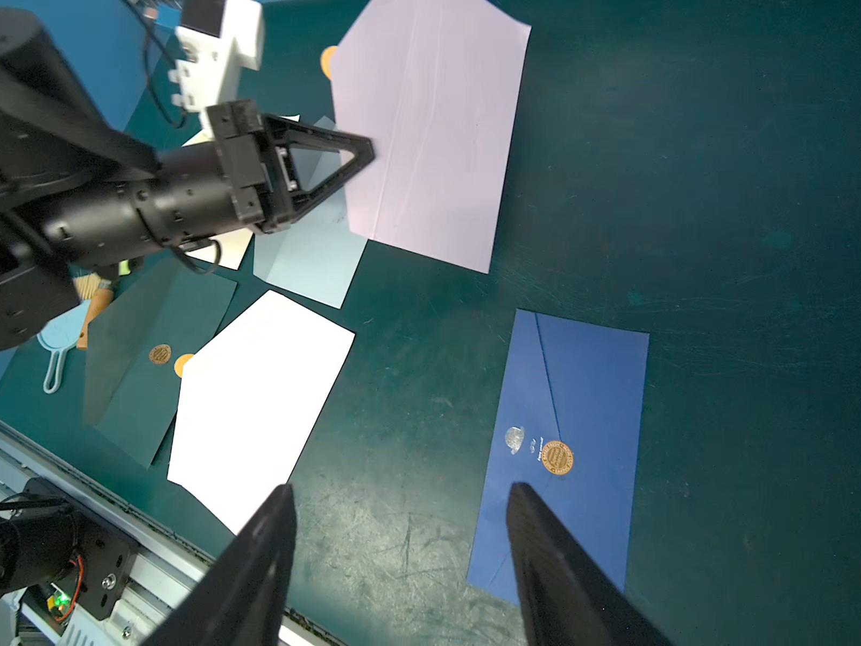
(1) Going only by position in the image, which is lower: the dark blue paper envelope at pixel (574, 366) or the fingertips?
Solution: the fingertips
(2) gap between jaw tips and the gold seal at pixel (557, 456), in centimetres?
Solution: 26.4 centimetres
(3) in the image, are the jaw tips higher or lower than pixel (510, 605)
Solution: higher
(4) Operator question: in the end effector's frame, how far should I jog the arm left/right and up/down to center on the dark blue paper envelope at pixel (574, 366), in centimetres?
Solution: right: 16.0 centimetres, down: 10.5 centimetres
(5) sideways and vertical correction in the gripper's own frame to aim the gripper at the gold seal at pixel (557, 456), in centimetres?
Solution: right: 13.7 centimetres, down: 15.9 centimetres
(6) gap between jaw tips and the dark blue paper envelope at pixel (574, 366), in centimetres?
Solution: 28.1 centimetres
